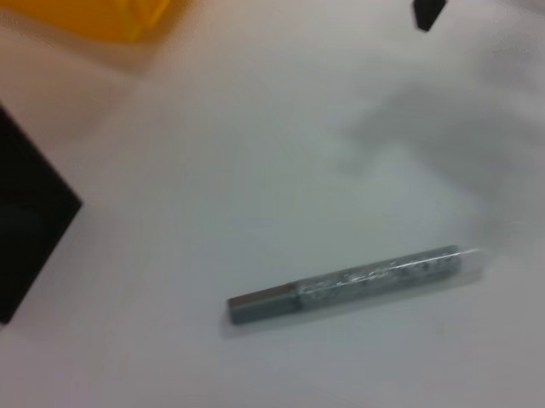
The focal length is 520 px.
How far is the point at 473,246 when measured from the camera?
263 millimetres

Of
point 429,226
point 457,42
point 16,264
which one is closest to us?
point 16,264

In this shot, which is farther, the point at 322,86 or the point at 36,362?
the point at 322,86

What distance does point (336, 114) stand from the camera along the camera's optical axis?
0.296 metres

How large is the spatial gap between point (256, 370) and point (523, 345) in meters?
0.124

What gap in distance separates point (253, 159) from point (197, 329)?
9.6 cm

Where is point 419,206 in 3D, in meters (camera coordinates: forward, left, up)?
(0.273, -0.080, 0.000)

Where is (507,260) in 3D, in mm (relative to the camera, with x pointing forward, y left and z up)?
(260, -120, -27)

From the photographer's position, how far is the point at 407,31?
0.321 meters

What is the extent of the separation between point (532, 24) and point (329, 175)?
0.547 ft

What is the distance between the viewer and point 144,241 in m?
0.265

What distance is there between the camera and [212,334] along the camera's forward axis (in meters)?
0.245

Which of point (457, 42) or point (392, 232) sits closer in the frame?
point (392, 232)

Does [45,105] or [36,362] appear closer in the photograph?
[36,362]

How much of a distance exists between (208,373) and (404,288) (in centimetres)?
10.2

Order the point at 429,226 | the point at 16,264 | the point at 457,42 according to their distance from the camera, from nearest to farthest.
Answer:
the point at 16,264
the point at 429,226
the point at 457,42

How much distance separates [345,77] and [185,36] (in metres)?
0.101

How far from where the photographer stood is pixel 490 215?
0.887 feet

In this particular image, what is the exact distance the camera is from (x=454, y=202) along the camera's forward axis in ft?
0.897

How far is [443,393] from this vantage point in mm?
235

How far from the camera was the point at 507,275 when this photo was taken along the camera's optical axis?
25.7 cm

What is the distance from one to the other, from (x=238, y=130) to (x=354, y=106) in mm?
69

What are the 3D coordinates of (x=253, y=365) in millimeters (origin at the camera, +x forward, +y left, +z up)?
(240, 6, -73)
